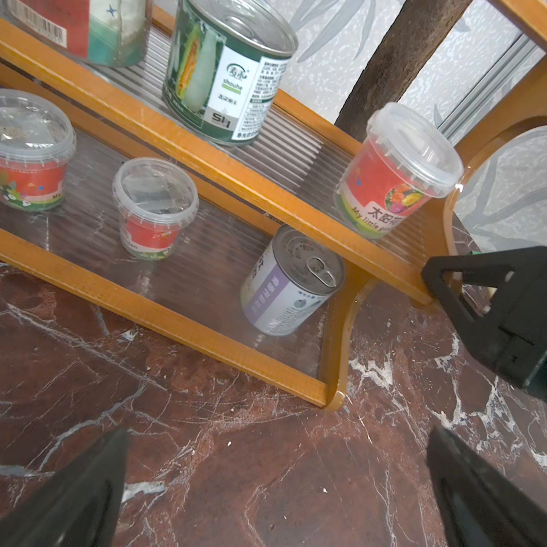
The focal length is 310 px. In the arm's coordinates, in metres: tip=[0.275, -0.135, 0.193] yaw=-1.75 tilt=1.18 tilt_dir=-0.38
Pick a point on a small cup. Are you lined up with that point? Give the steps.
Small cup: pixel (150, 211)
Where the gripper would land if lowered straight down: (167, 493)
Error right in the picture ≈ -0.064 m
Error up in the picture ≈ 0.186 m
Picture right, in the arm's axes = (cos(yaw), sin(yaw)) = (cos(-1.75), sin(-1.75)) = (-0.178, -0.984)
Picture up, in the arm's axes = (-sin(yaw), cos(yaw)) = (0.984, -0.178)
Move = error right × picture right + error up × picture up = -0.064 × (-0.178, -0.984) + 0.186 × (0.984, -0.178) = (0.194, 0.030) m
Target = tip + move = (0.275, -0.135) + (0.194, 0.030) = (0.469, -0.105) m
Length of the move = √(0.194² + 0.030²) = 0.196 m
Lined up (within 0.02 m)? 0.196 ≥ 0.02, so no
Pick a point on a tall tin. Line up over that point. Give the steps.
Tall tin: pixel (235, 42)
Where the gripper would land if lowered straight down: (167, 493)
Error right in the picture ≈ -0.038 m (measured parallel to the ground, though from here the point appears right of the landing spot)
Error up in the picture ≈ 0.176 m
Picture right, in the arm's axes = (cos(yaw), sin(yaw)) = (cos(-1.75), sin(-1.75)) = (-0.178, -0.984)
Picture up, in the arm's axes = (-sin(yaw), cos(yaw)) = (0.984, -0.178)
Move = error right × picture right + error up × picture up = -0.038 × (-0.178, -0.984) + 0.176 × (0.984, -0.178) = (0.180, 0.006) m
Target = tip + move = (0.275, -0.135) + (0.180, 0.006) = (0.455, -0.129) m
Length of the move = √(0.180² + 0.006²) = 0.180 m
Already lined up (within 0.02 m)? 0.180 ≥ 0.02, so no
